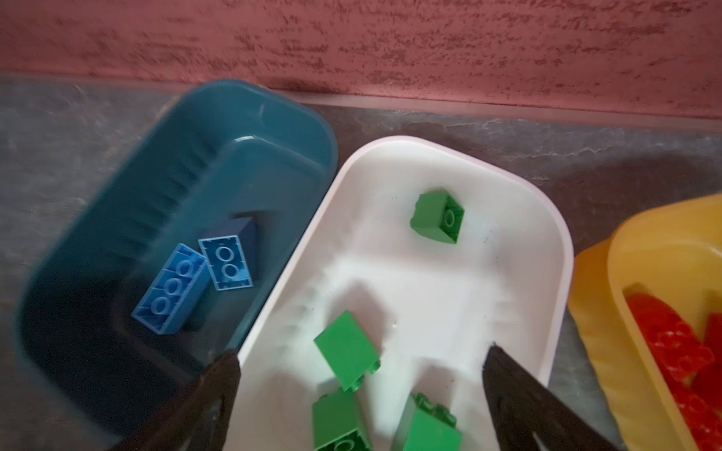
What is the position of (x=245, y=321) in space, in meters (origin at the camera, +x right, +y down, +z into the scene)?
(-0.074, 0.057, 0.163)

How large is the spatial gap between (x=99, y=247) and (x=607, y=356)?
39.1 cm

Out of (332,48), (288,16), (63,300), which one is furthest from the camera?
(332,48)

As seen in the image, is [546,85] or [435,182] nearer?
[435,182]

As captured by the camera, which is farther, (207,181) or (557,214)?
(207,181)

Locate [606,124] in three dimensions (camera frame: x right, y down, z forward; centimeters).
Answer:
(26.1, -10.0, 27.3)

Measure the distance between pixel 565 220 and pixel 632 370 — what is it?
11.9 centimetres

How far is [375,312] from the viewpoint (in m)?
0.221

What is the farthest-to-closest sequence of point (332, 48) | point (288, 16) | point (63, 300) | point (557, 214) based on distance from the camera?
1. point (332, 48)
2. point (288, 16)
3. point (63, 300)
4. point (557, 214)

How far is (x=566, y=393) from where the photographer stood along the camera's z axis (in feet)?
0.649

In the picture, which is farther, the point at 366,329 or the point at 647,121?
the point at 647,121

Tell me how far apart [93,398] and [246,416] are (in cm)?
10.0

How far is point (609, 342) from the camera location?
17.1 cm

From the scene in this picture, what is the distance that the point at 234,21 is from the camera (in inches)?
10.01

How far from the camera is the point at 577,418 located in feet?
0.213

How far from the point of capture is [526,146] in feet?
0.861

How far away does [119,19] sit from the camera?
0.269 metres

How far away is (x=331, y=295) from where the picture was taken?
0.744ft

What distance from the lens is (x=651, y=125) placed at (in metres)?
0.273

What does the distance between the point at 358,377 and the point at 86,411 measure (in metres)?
0.166

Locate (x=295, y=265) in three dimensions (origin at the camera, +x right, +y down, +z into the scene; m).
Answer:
(-0.044, 0.025, 0.172)

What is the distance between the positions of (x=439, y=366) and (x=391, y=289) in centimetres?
6.6

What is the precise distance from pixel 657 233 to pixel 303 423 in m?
0.311
